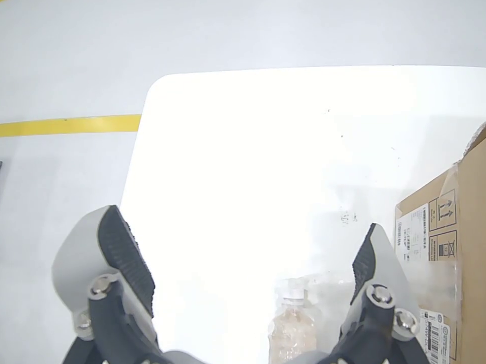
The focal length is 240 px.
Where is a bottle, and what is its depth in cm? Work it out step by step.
Pixel: (293, 331)
Opposite edges: (269, 327), (315, 327)
Size in pixels = 315 - 269 = 46 px
True size ≈ 6.2 cm
Distance from the camera = focal length · true size / size in pixels = 240 · 6.2 / 46 = 32.3 cm
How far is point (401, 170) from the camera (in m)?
0.381
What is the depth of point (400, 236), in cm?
31.3
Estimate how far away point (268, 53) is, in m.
1.228
